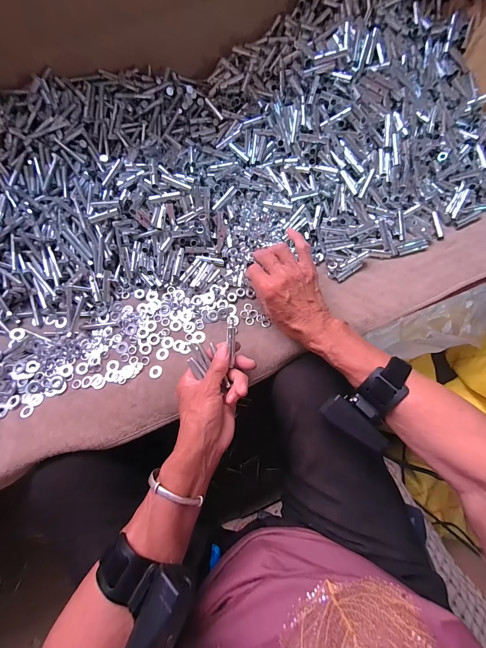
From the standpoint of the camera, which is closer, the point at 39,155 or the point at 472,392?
the point at 39,155

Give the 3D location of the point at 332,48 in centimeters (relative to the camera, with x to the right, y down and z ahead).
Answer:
(12.5, -38.5, 38.1)

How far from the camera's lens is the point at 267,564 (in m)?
0.295

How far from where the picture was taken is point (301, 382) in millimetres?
345

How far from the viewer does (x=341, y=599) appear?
234 mm

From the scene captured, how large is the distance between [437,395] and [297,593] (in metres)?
0.231

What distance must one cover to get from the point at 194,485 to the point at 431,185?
52.4cm

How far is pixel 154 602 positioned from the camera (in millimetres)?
212

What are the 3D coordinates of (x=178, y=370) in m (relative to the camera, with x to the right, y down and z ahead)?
(-0.084, 0.061, 0.359)

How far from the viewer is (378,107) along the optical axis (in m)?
0.401

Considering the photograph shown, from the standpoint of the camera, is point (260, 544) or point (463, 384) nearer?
point (260, 544)

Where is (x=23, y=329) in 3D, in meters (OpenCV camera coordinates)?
(-0.302, 0.008, 0.374)

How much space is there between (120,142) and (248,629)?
1.987ft

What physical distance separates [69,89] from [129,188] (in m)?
0.193

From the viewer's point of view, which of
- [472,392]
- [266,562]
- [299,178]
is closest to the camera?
[266,562]

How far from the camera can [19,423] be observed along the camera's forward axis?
332mm

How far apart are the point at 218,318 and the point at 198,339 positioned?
0.041m

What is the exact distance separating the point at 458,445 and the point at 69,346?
0.445m

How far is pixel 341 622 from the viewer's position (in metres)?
0.216

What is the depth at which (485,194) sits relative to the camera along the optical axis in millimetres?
429

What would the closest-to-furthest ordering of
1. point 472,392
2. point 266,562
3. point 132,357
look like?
1. point 266,562
2. point 132,357
3. point 472,392

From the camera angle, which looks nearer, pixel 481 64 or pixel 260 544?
pixel 260 544

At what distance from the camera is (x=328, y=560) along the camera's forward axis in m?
0.306
